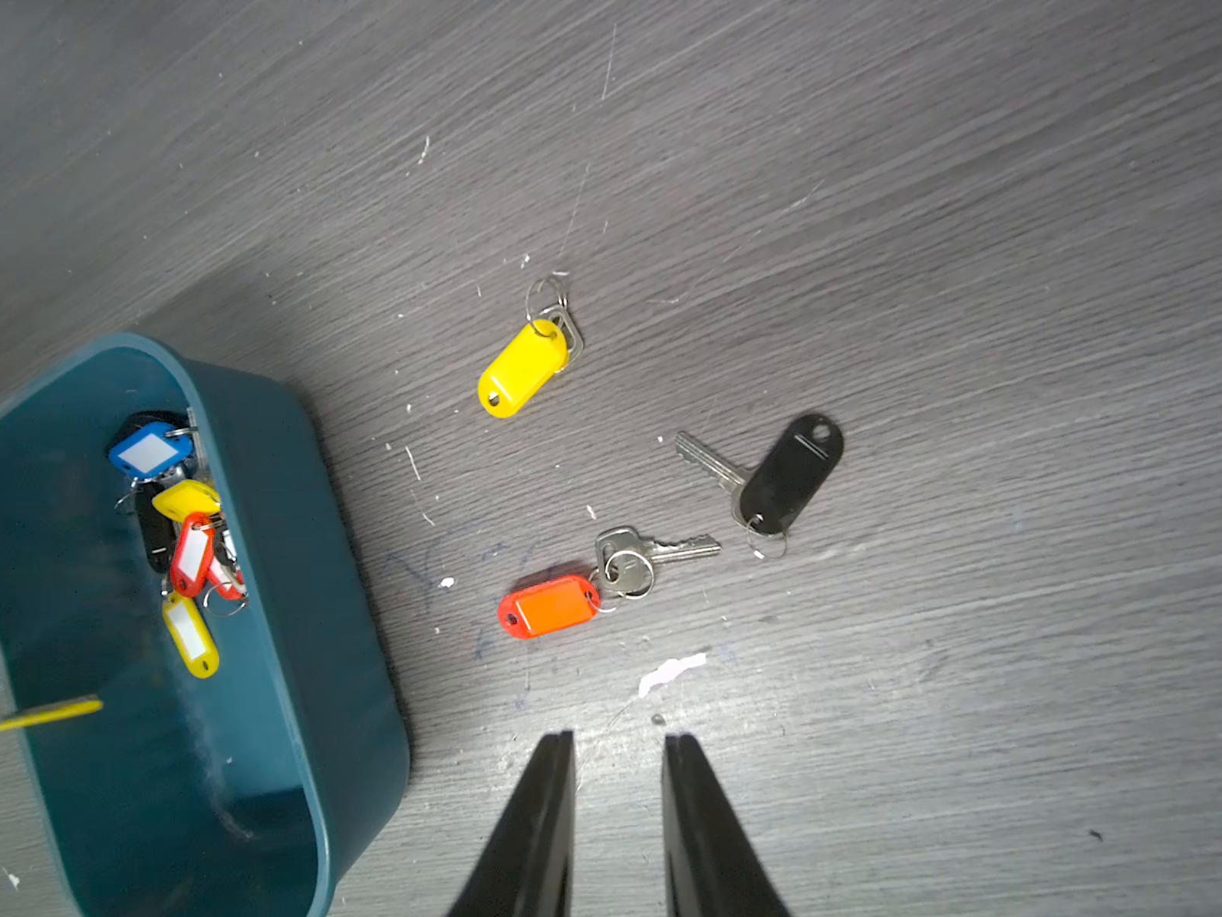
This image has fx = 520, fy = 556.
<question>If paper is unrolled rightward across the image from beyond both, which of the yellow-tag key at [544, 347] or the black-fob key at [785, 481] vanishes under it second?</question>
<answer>the black-fob key</answer>
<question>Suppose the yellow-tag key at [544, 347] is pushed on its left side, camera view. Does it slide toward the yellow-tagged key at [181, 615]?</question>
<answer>no</answer>
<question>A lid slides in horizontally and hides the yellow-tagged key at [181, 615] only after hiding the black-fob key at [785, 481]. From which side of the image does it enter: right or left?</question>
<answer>right</answer>
